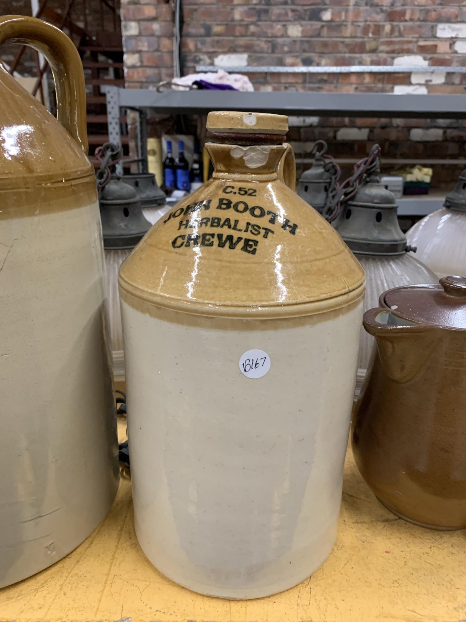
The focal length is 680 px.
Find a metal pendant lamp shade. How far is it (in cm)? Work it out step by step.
Position in the image: (377, 248)
Endpoints: (358, 392), (377, 159)
Size in the image = √((377 − 358)² + (392 − 159)²) = 234 px
Actual size ≈ 25.2 cm
Distance from the camera = focal length × actual size ÷ size in the image = 680 × 25.2 ÷ 234 = 73.2 cm
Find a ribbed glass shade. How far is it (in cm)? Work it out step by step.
Position in the image: (381, 283)
Endpoints: (356, 392), (405, 252)
Size in the image = √((405 − 356)² + (392 − 252)²) = 148 px
Actual size ≈ 15.9 cm
Distance from the camera = focal length × actual size ÷ size in the image = 680 × 15.9 ÷ 148 = 73.1 cm
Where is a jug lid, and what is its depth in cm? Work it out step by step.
Position in the image: (247, 122)
Endpoints: (207, 120), (287, 124)
Size in the image = √((287 − 207)² + (124 − 120)²) = 80 px
Actual size ≈ 5.7 cm
Distance from the camera = focal length × actual size ÷ size in the image = 680 × 5.7 ÷ 80 = 48.5 cm
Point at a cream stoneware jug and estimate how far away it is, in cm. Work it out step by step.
Position in the image: (238, 373)
Endpoints: (235, 597), (249, 116)
Size in the image = √((249 − 235)² + (597 − 116)²) = 481 px
Actual size ≈ 34.2 cm
Distance from the camera = focal length × actual size ÷ size in the image = 680 × 34.2 ÷ 481 = 48.3 cm
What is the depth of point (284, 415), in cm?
47.3
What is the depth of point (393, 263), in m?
0.74
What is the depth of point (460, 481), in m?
0.52
